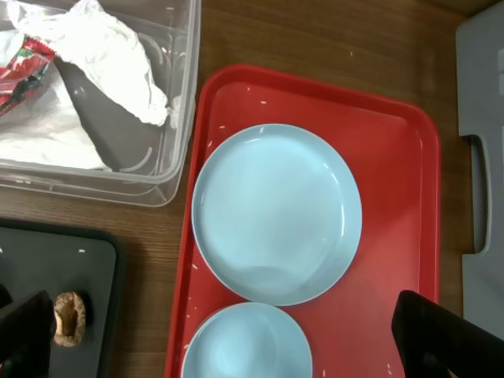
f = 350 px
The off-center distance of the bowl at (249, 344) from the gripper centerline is 0.02 m right.
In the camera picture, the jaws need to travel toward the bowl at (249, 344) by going down.
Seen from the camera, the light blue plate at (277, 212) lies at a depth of 0.37 m.
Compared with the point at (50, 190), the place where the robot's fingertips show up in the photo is lower.
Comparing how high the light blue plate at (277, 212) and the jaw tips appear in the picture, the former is higher.
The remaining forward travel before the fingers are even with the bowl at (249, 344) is 0.17 m.
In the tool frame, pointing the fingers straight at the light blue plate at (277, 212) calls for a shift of 0.05 m right and 0.12 m down.
